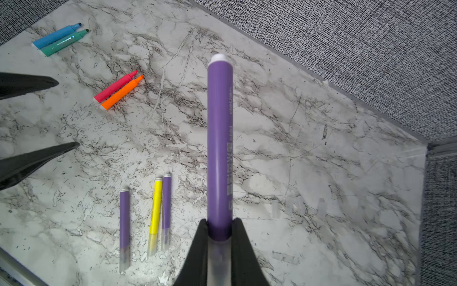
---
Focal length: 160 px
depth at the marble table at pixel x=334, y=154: 0.427 m
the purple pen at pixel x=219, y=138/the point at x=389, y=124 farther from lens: The point at x=389, y=124
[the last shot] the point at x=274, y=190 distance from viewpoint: 0.376 m
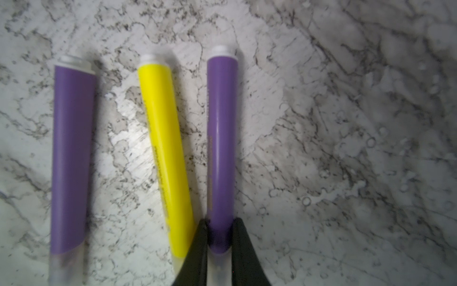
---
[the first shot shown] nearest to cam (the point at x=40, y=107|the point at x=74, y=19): The point at x=40, y=107
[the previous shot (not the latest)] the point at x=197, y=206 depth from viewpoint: 0.342 m
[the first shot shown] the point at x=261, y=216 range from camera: 0.354 m
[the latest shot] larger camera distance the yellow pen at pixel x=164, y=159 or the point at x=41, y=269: The point at x=41, y=269
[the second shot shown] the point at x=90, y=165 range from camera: 0.094 m
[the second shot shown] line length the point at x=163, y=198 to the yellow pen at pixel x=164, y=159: 0.021 m
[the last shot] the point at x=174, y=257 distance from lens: 0.090 m
